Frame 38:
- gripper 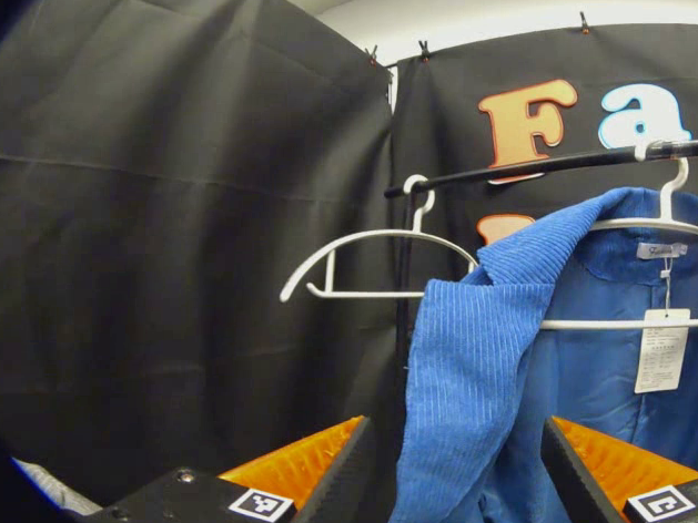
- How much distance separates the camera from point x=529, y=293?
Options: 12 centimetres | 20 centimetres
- 20 centimetres
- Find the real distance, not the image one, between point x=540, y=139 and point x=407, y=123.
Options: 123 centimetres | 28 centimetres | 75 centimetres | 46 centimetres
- 46 centimetres
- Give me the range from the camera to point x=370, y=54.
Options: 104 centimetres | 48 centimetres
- 104 centimetres
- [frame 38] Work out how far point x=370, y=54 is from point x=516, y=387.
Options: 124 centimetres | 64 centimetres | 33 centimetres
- 124 centimetres
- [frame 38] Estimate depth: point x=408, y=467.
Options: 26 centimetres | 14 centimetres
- 14 centimetres
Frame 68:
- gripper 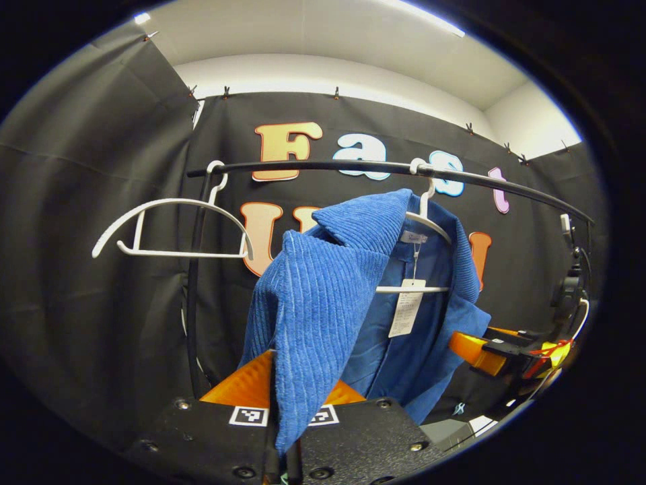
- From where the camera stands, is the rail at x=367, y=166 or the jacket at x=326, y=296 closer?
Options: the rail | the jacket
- the jacket
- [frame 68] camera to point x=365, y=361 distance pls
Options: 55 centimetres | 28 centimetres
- 28 centimetres
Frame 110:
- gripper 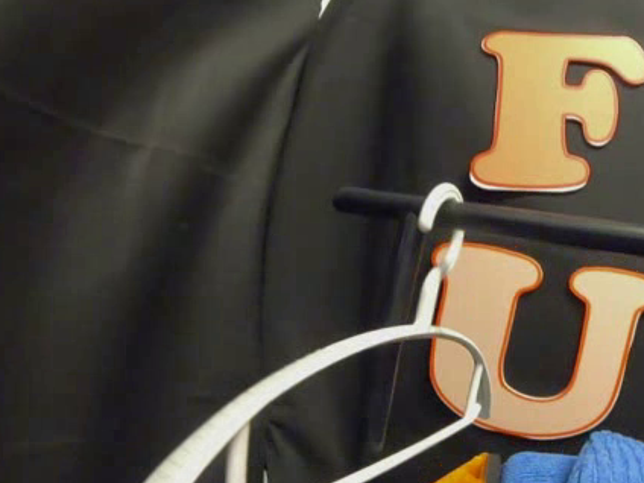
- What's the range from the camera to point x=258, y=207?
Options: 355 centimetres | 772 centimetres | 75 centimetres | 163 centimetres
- 75 centimetres
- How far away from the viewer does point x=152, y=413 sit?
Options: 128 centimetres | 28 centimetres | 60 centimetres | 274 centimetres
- 60 centimetres
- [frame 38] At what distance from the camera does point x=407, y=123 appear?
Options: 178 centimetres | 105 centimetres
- 105 centimetres
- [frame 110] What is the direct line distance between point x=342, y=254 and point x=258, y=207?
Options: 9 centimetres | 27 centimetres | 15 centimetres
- 15 centimetres
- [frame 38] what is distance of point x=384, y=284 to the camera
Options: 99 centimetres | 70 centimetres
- 99 centimetres
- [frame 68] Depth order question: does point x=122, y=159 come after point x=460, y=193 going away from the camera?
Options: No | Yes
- No
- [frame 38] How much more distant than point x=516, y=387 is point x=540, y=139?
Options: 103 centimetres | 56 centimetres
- 56 centimetres
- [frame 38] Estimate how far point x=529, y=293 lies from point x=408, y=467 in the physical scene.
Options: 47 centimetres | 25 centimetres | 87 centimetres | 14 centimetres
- 14 centimetres
